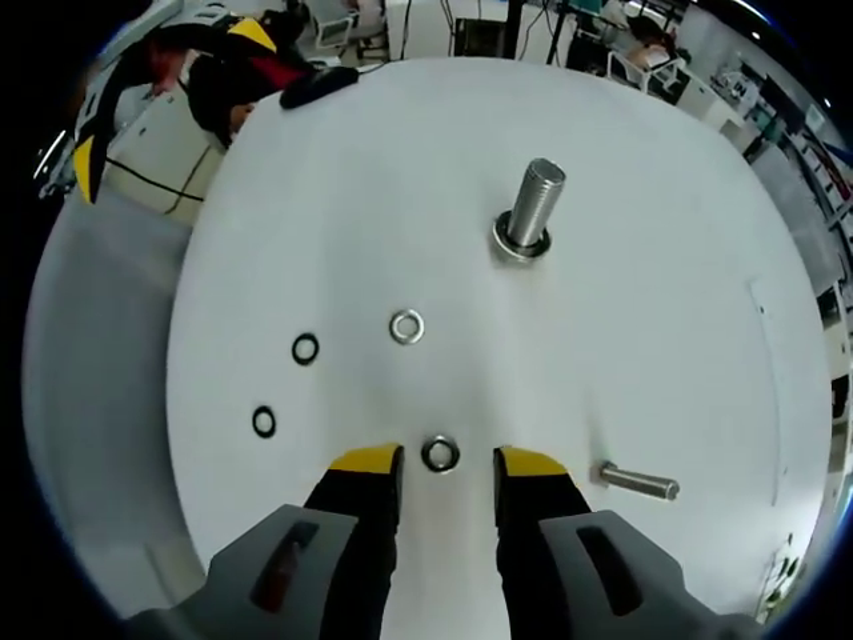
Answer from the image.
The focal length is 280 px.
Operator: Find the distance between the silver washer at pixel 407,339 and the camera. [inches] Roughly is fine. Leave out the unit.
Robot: 6
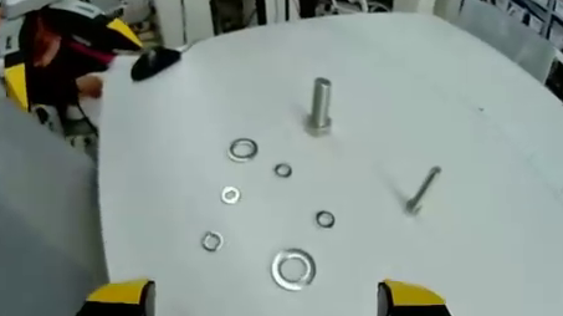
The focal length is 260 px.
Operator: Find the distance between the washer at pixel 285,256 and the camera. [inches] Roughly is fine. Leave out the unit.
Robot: 8
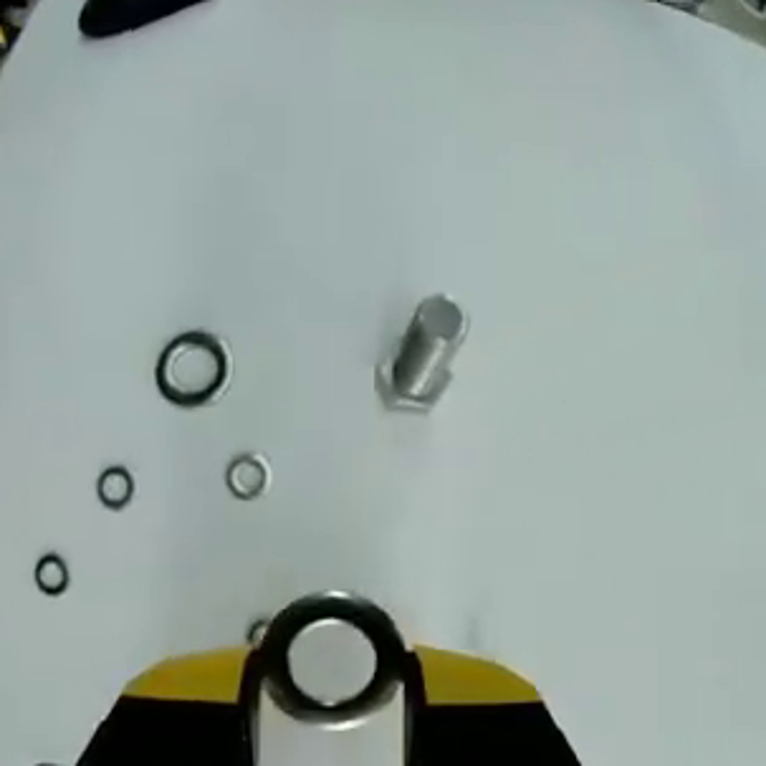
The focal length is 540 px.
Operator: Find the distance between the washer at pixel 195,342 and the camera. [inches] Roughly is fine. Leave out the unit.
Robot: 9
